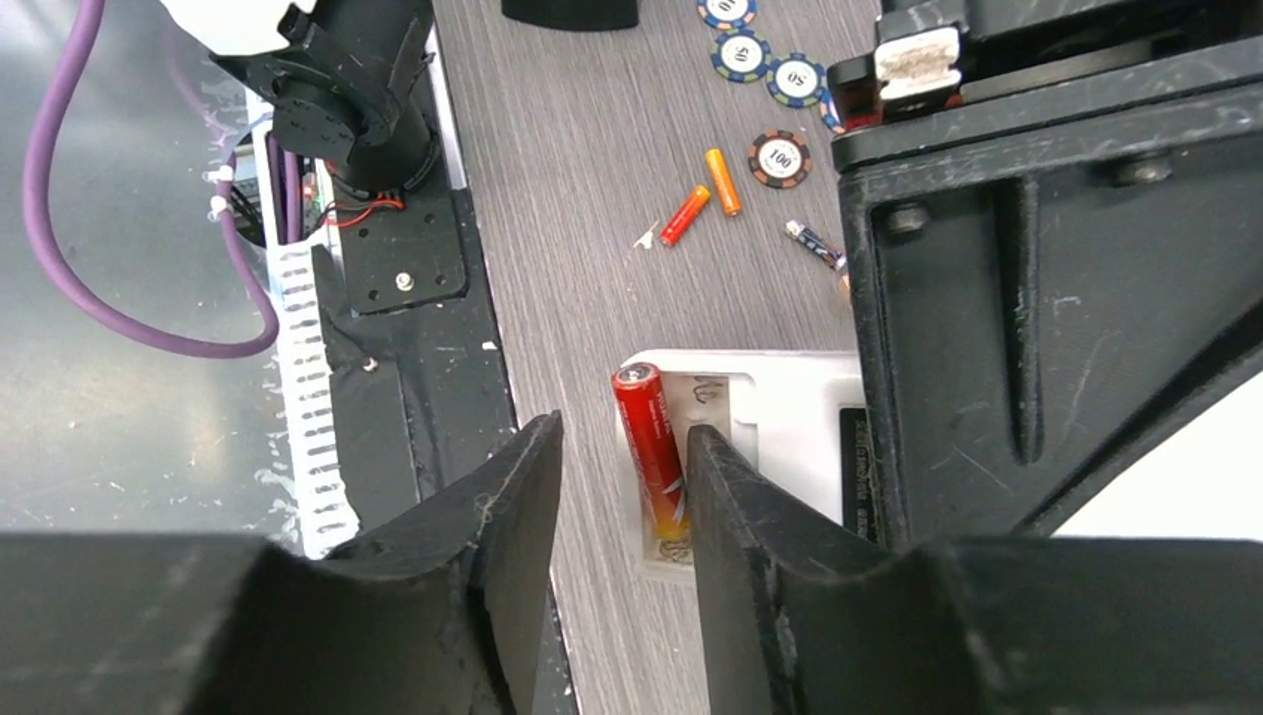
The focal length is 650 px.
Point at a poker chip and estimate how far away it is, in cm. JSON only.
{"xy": [778, 149], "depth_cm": 41.1}
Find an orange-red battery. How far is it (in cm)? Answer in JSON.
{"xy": [638, 380], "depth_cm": 13.0}
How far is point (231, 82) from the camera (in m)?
0.415
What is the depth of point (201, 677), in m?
0.030
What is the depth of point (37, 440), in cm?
36.4
